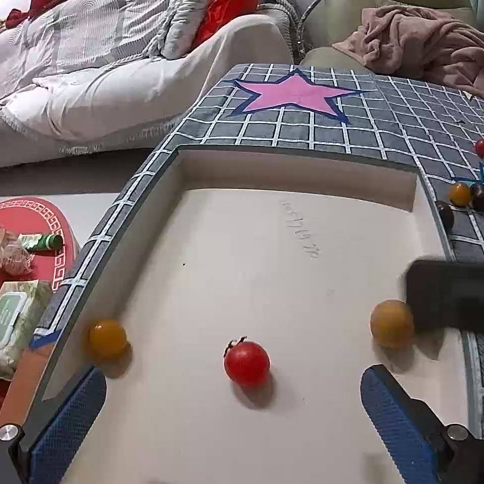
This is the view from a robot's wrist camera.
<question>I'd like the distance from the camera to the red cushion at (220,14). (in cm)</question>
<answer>77.4 centimeters or so.</answer>
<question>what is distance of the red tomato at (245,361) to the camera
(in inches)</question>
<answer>Depth: 5.6 inches.</answer>
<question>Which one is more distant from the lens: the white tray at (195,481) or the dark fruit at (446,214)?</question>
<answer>The more distant is the dark fruit.</answer>
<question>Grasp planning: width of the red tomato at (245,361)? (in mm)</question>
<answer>Somewhere near 23 millimeters.</answer>
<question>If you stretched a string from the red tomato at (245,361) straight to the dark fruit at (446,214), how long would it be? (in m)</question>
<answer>I'd say 0.188 meters.</answer>
